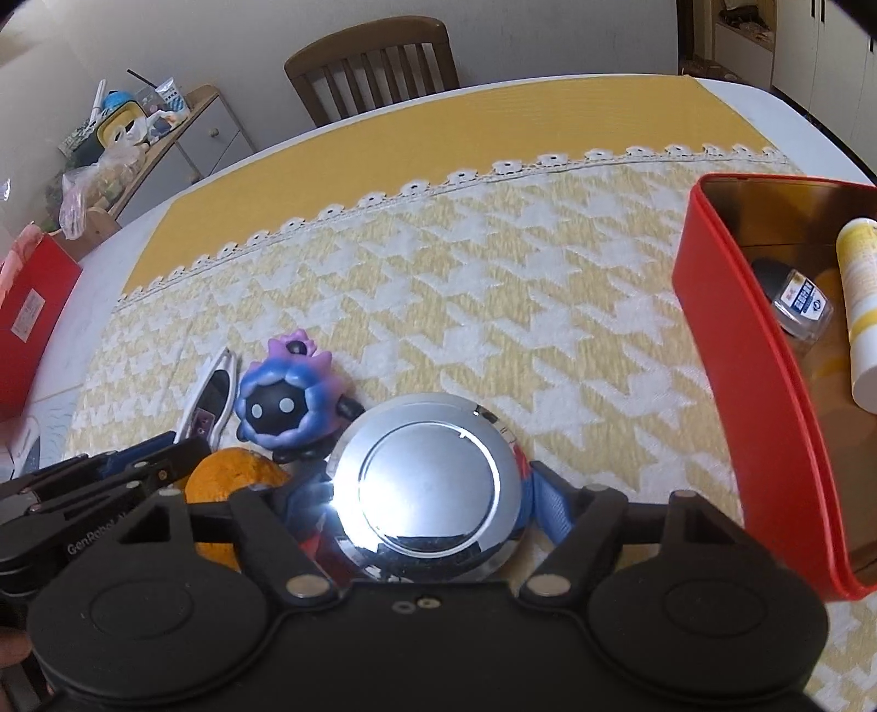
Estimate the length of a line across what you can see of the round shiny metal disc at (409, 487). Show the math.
True size ≈ 5.7 cm
Endpoints: (333, 489), (520, 485)
Size in pixels = √((520 − 333)² + (489 − 485)²) = 187 px
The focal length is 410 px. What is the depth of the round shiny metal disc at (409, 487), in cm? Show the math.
Distance = focal length × true size / size in pixels = 410 × 5.7 / 187 = 12.5 cm
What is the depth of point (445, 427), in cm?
12.6
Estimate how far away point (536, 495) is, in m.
0.119
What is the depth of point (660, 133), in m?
0.249
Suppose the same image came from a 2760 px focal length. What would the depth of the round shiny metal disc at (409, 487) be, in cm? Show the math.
Distance = focal length × true size / size in pixels = 2760 × 5.7 / 187 = 84.1 cm
